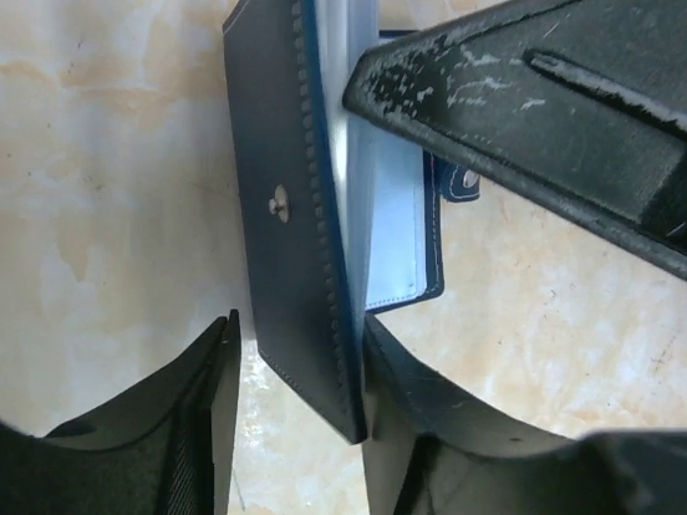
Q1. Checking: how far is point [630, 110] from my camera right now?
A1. approximately 10.4 cm

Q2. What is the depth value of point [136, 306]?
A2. approximately 16.3 cm

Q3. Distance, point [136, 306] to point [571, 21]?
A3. approximately 13.6 cm

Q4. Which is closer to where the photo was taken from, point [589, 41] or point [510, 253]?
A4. point [589, 41]

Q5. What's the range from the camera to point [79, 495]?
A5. approximately 4.6 cm

